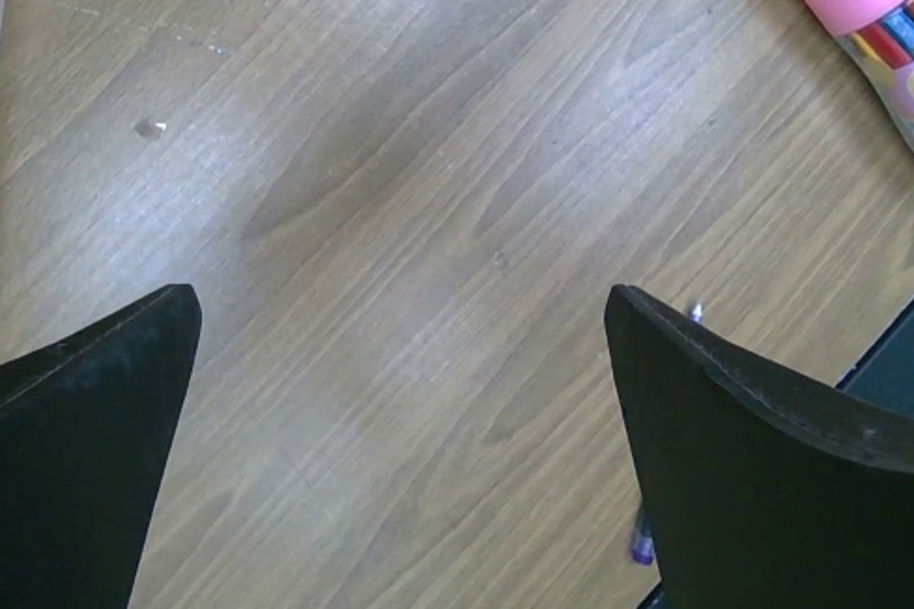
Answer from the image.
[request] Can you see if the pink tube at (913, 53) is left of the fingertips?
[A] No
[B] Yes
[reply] A
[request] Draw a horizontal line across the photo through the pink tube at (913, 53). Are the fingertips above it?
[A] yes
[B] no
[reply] B
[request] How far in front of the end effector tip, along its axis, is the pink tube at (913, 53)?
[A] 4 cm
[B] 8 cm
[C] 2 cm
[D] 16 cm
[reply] D
